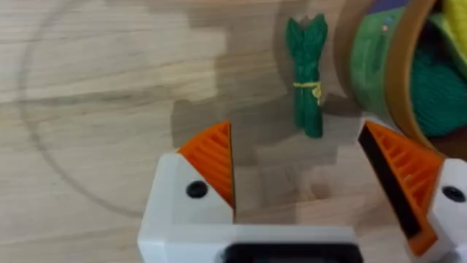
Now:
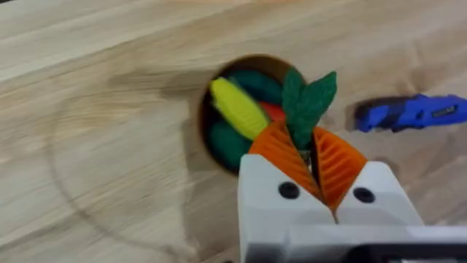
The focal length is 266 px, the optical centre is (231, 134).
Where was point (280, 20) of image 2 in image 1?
out of view
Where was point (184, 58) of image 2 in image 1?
out of view
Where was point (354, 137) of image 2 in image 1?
out of view
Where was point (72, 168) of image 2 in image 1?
[167, 17]
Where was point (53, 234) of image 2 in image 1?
[121, 106]
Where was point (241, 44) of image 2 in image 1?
out of view
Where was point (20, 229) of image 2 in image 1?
[79, 85]
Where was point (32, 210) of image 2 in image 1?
[99, 62]
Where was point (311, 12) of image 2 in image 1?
out of view
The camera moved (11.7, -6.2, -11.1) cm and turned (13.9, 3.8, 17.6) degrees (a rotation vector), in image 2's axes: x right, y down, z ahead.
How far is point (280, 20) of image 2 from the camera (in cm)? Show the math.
Same point in image 1: out of view, so can't triangulate
Depth: about 39.5 cm
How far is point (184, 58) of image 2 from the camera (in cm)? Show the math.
Same point in image 1: out of view, so can't triangulate
Depth: about 36.6 cm
